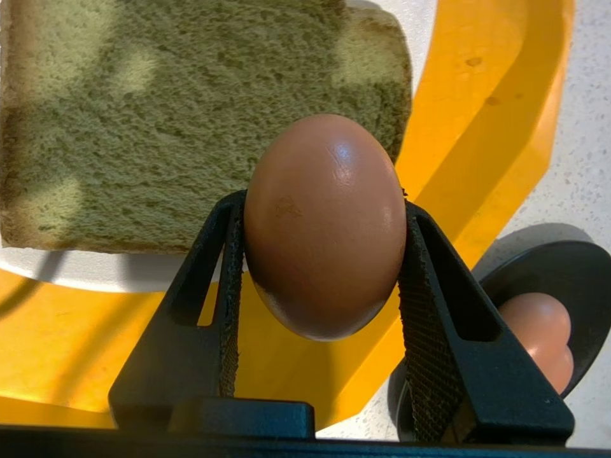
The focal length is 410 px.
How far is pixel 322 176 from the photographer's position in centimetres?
9.6

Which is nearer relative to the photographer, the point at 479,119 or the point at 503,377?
the point at 503,377

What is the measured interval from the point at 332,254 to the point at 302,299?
15mm

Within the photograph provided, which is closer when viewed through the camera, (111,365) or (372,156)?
(372,156)

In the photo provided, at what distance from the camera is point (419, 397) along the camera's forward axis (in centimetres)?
9.8

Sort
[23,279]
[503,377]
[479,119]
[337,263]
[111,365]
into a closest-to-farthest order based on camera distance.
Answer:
[503,377], [337,263], [23,279], [111,365], [479,119]

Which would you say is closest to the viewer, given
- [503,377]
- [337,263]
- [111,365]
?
[503,377]

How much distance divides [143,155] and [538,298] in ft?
0.809

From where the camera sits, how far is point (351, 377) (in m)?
0.224

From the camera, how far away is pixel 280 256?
3.99 inches

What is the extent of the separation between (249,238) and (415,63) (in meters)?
0.101

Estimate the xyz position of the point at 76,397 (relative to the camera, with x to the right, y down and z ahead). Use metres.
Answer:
(-0.107, 0.079, 0.186)

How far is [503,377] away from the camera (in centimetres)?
7.7

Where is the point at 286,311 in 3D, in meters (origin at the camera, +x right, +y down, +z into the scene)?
(-0.005, 0.022, 0.109)

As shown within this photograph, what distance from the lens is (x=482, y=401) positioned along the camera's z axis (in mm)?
73

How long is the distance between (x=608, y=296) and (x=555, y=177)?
12.9 cm

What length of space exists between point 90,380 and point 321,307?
142mm

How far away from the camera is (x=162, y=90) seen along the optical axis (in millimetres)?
123

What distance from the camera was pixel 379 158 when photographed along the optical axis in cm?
10.5

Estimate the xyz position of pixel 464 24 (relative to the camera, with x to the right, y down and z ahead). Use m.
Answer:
(0.072, -0.092, 0.191)

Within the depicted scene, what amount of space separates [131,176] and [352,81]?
8.2cm

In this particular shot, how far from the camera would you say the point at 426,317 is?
0.095 m

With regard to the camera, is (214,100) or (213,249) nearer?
(213,249)
